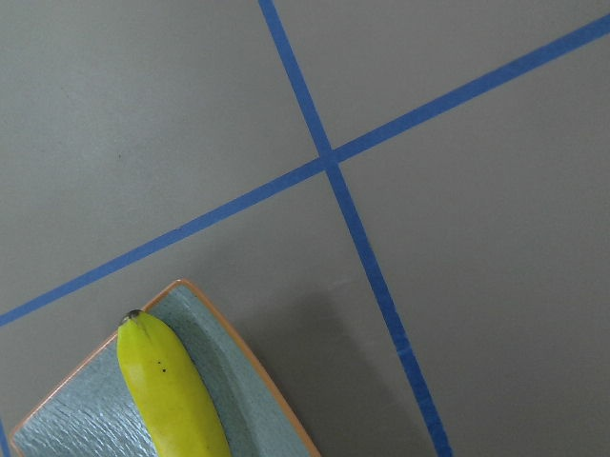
(1) How far does the camera sit from the spot at pixel (392, 182) (inches)?
Solution: 11.5 inches.
(2) How far does the camera sit from the spot at pixel (421, 410) (inches)?
Solution: 11.3 inches.
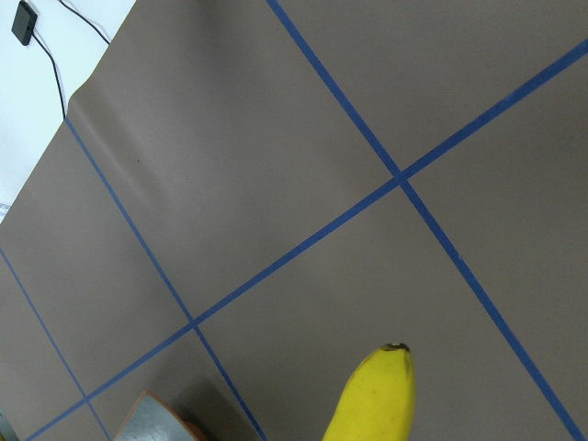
(3) How far does the camera sit from the spot at pixel (218, 93) (inches)?
Solution: 21.4 inches.
(4) How far does the camera sit from the spot at pixel (7, 305) (inches)?
Solution: 37.5 inches.
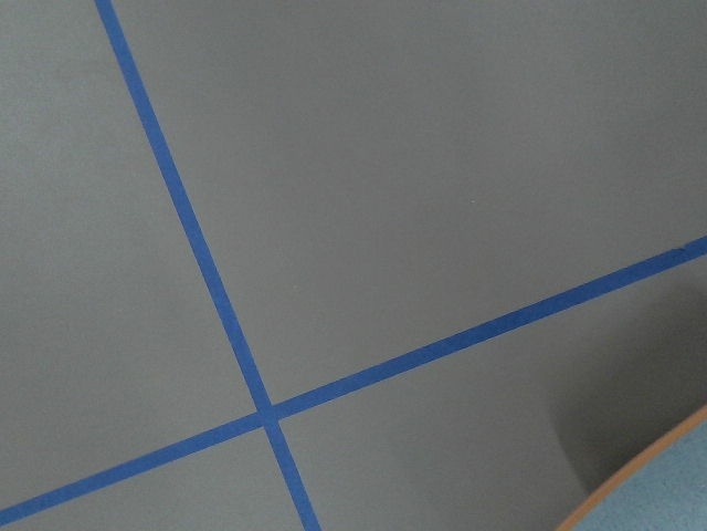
(5) How far does the camera sit from the spot at pixel (139, 151) (inches)?
Solution: 12.9 inches.
(6) How far does the camera sit from the spot at pixel (702, 48) (inches)?
Solution: 11.7 inches.
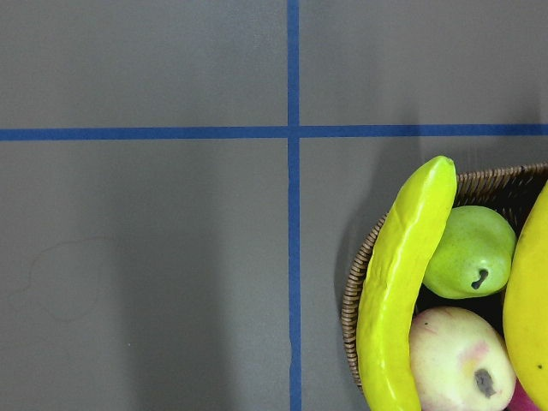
(7) How far does the camera sit from the spot at pixel (168, 336) (inches)?
Solution: 13.7 inches.
(8) How far does the camera sit from the spot at pixel (80, 67) (inches)?
Solution: 13.4 inches.
